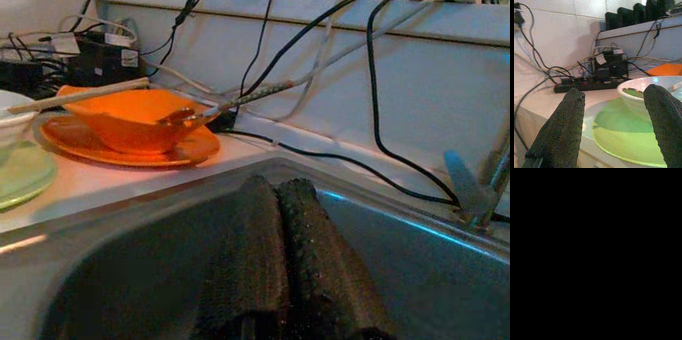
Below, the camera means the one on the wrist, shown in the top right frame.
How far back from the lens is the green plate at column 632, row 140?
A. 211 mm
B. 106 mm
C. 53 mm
A. 211 mm
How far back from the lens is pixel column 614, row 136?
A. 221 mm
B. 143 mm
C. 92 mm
A. 221 mm
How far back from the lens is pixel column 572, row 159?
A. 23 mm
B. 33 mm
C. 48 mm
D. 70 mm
D. 70 mm
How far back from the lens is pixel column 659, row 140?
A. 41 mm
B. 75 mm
B. 75 mm
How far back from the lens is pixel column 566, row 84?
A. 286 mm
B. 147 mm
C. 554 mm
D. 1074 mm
C. 554 mm
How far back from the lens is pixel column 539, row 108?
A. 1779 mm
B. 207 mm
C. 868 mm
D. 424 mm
D. 424 mm
